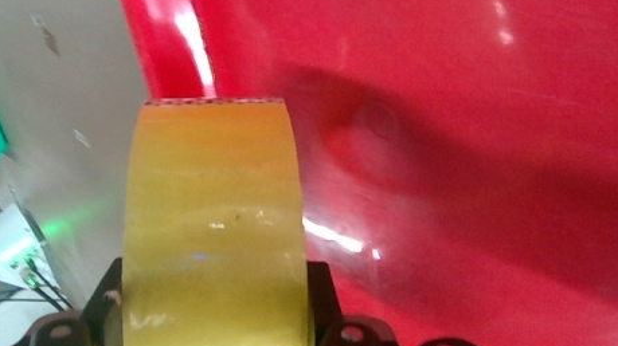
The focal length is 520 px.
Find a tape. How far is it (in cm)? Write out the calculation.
Position in the image: (216, 246)
Endpoints: (123, 261), (306, 258)
Span in the image = sqrt((306 - 123)**2 + (261 - 258)**2) = 183 px
Physical span ~ 4.9 cm
Depth = focal length * physical span / span in the image = 520 * 4.9 / 183 = 13.9 cm
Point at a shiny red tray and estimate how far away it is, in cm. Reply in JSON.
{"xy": [430, 18], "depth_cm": 16.3}
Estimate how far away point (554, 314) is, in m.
0.17
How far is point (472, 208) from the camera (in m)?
0.18
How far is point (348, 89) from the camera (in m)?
0.20
